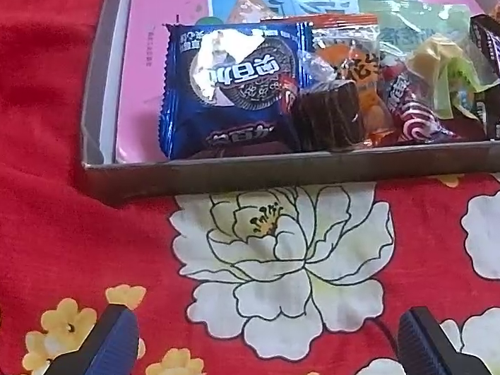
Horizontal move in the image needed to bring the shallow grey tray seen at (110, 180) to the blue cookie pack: right.
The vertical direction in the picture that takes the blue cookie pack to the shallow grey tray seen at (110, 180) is down.
